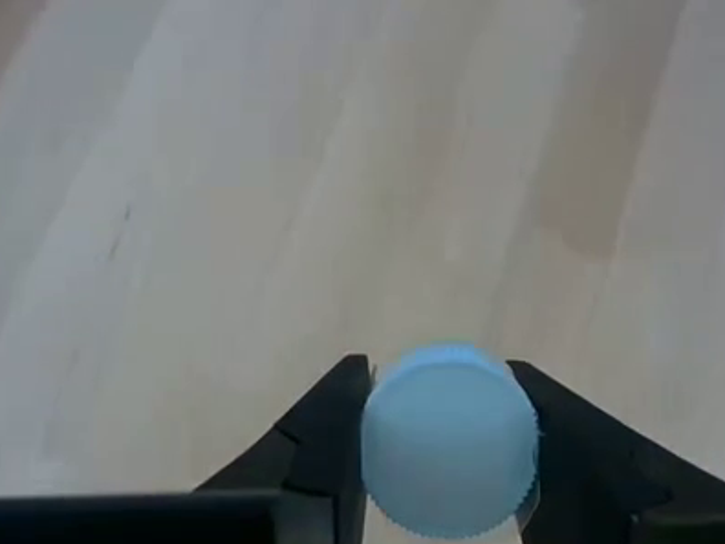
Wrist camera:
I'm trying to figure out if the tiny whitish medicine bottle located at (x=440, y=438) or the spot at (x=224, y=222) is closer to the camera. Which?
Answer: The tiny whitish medicine bottle located at (x=440, y=438)
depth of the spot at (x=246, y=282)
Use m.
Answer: Approx. 0.258 metres
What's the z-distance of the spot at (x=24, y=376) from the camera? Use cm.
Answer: Approx. 24.4 centimetres
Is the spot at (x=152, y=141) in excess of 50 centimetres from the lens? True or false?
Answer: False
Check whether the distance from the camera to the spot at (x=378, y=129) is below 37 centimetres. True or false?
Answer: True
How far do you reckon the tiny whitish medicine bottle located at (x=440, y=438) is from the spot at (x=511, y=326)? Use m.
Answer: Approx. 0.186 metres
